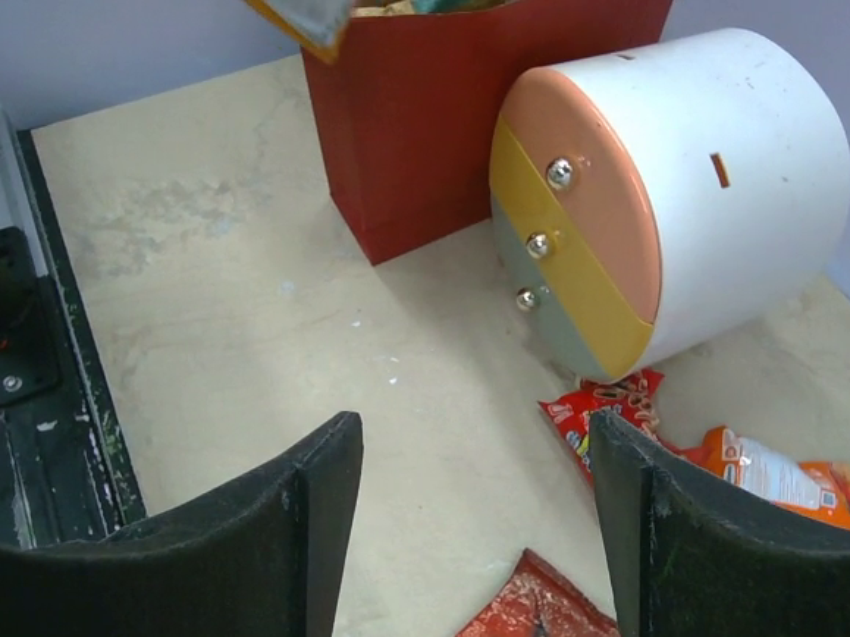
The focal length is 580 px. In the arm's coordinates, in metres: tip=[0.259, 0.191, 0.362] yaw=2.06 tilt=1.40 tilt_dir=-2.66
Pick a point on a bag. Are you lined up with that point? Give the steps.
Bag: pixel (413, 91)
Spot straight below the gripper: (454, 592)
Gap right in the picture ≈ -0.039 m
Gap up in the picture ≈ 0.314 m
Picture right, in the arm's axes = (cos(yaw), sin(yaw)) = (cos(2.06), sin(2.06)) = (-0.470, 0.883)
Picture up, in the arm's axes = (-sin(yaw), cos(yaw)) = (-0.883, -0.470)
Move = gap right × picture right + gap up × picture up = -0.039 × (-0.470, 0.883) + 0.314 × (-0.883, -0.470) = (-0.259, -0.182) m
New position = tip + move = (0.259, 0.191) + (-0.259, -0.182) = (0.000, 0.009) m
Length of the move = √((-0.259)² + (-0.182)²) = 0.317 m
Lined up (within 0.02 m)? 0.317 ≥ 0.02, so no
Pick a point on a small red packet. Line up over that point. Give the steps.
Small red packet: pixel (631, 395)
Spot straight below the gripper: (454, 592)
Gap right in the picture ≈ 0.145 m
Gap up in the picture ≈ 0.148 m
Picture right, in the arm's axes = (cos(yaw), sin(yaw)) = (cos(2.06), sin(2.06)) = (-0.470, 0.883)
Picture up, in the arm's axes = (-sin(yaw), cos(yaw)) = (-0.883, -0.470)
Move = gap right × picture right + gap up × picture up = 0.145 × (-0.470, 0.883) + 0.148 × (-0.883, -0.470) = (-0.199, 0.058) m
New position = tip + move = (0.259, 0.191) + (-0.199, 0.058) = (0.060, 0.249) m
Length of the move = √((-0.199)² + 0.058²) = 0.207 m
Lined up already (within 0.02 m)? 0.207 ≥ 0.02, so no
